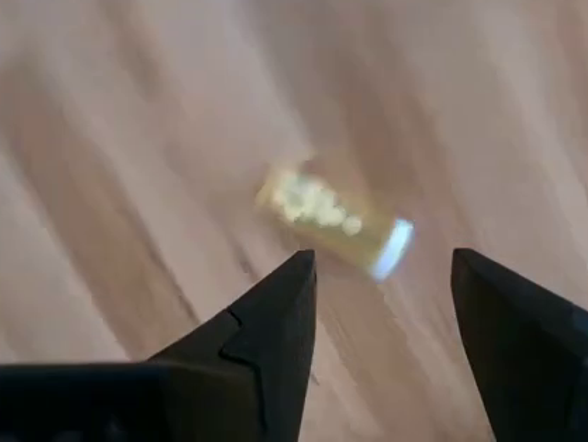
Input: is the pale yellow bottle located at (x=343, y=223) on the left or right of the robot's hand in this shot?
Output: left
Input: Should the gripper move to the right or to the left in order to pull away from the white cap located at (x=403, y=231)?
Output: left
